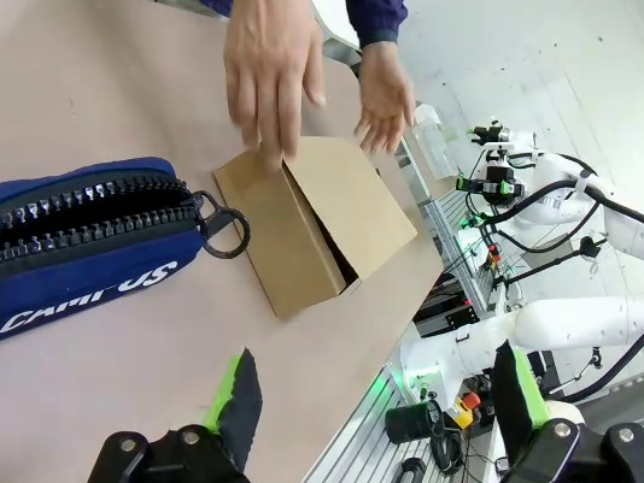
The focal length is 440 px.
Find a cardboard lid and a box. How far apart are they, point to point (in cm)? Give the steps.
Cardboard lid: at (333, 172), depth ~ 53.2 cm
Box: at (328, 223), depth ~ 45.1 cm
Gap in the image plane ~ 6.3 cm
Depth gap = 53.2 - 45.1 = 8.1 cm
Straight-line distance = sqrt(gap in the image plane**2 + depth gap**2) = sqrt(6.3**2 + 8.1**2) = 10.3 cm
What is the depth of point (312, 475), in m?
0.602
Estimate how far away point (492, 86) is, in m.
3.156
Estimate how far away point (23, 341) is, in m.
0.232
